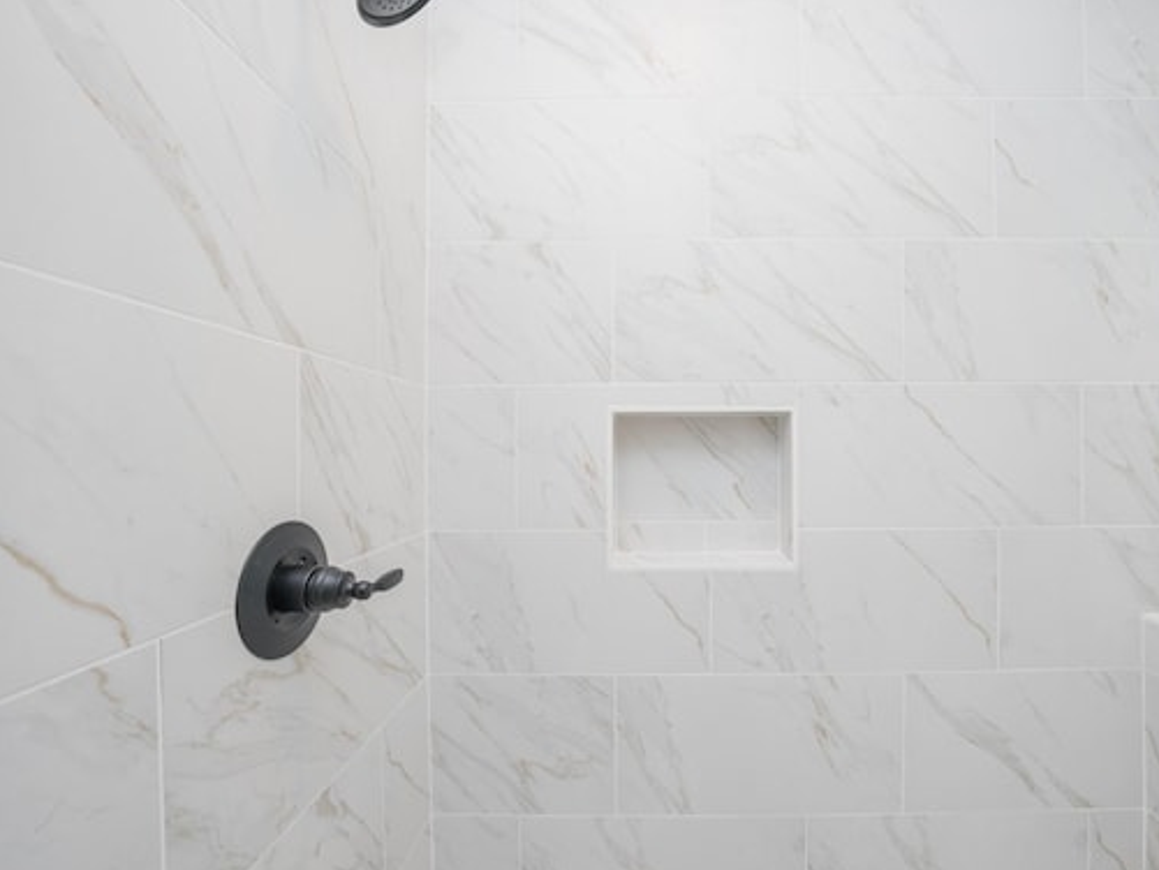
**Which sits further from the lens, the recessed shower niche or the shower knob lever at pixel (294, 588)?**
the recessed shower niche

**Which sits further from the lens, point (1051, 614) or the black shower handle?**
point (1051, 614)

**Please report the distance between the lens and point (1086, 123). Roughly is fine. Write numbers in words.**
four feet

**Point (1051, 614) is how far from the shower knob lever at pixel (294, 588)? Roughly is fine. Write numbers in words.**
four feet

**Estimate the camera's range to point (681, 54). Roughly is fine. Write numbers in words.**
four feet

